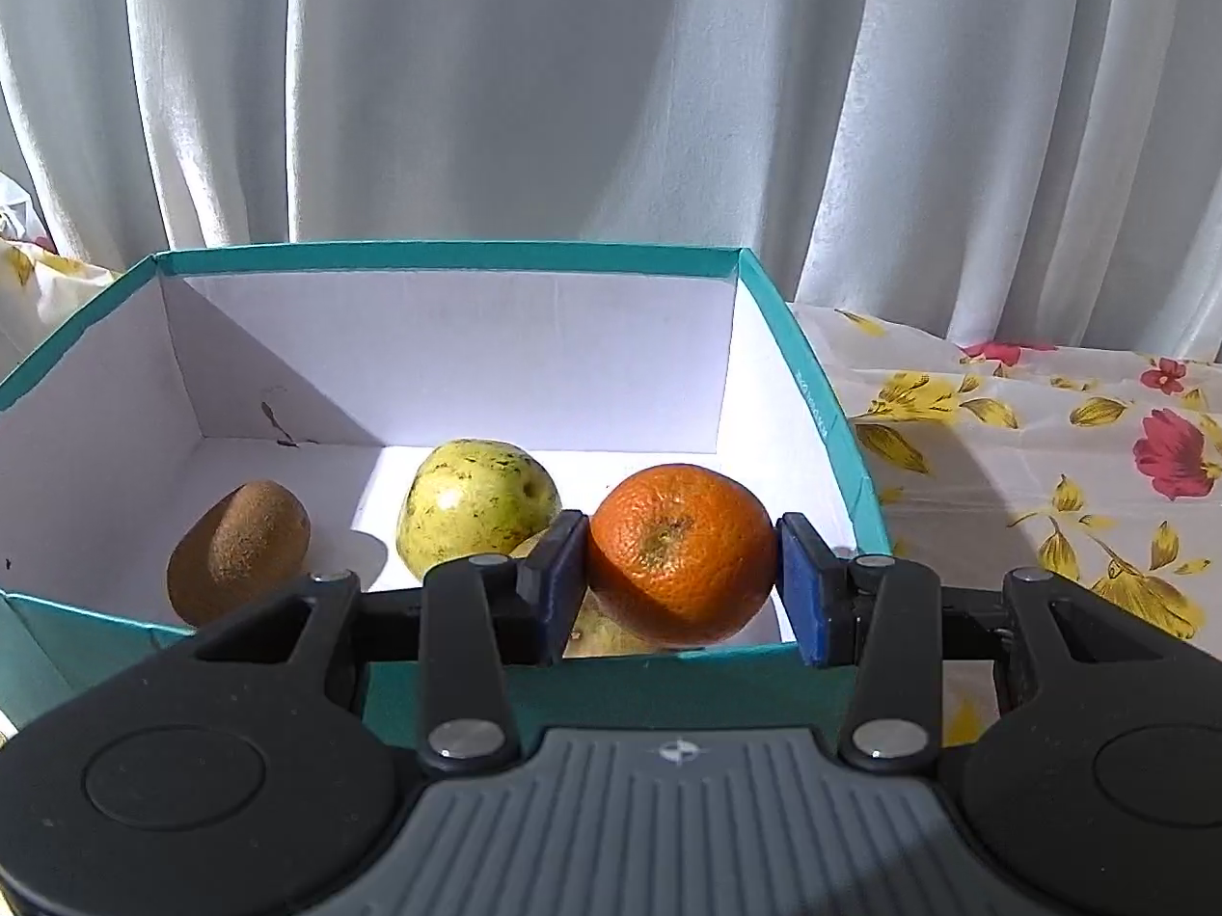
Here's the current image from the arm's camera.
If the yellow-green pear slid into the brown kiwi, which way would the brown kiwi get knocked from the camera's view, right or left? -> left
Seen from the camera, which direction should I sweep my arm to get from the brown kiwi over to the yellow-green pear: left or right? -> right
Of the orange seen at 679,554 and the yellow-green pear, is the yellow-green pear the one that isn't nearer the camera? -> yes
